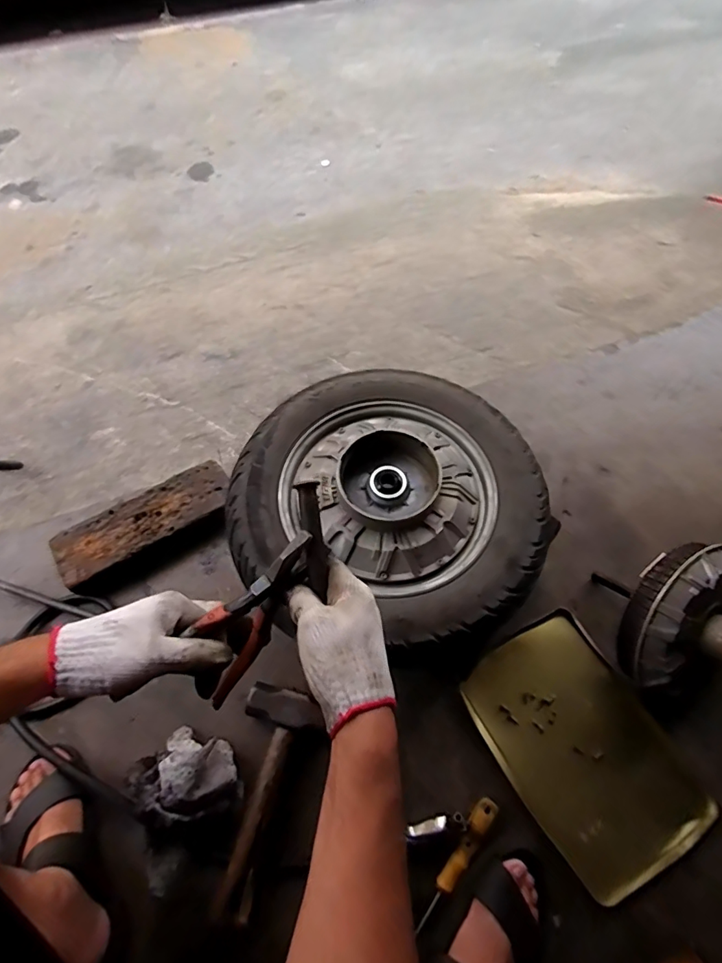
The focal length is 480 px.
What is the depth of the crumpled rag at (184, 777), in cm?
60.5
